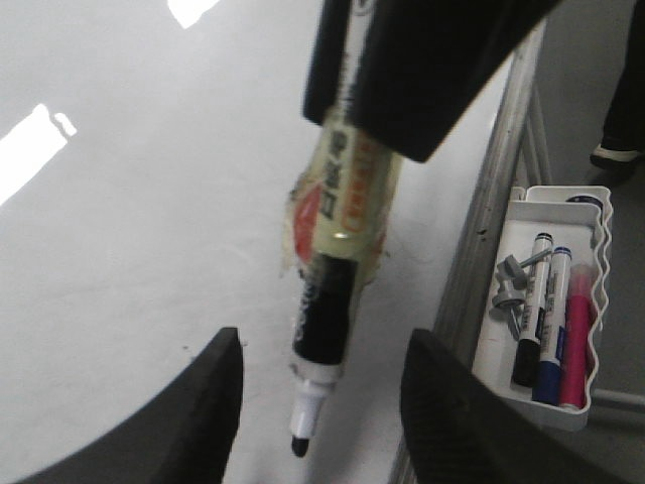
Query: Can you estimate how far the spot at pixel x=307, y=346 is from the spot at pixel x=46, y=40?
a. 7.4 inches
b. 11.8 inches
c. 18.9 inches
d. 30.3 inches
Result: a
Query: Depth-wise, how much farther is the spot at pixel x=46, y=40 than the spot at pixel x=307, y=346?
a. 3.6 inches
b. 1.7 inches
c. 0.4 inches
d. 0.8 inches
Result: a
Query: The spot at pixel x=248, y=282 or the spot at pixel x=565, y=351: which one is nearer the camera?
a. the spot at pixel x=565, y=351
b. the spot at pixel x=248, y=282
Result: b
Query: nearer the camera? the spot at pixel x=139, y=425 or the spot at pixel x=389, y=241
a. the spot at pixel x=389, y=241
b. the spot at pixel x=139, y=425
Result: b
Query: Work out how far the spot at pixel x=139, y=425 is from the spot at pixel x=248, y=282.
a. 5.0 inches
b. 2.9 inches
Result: a
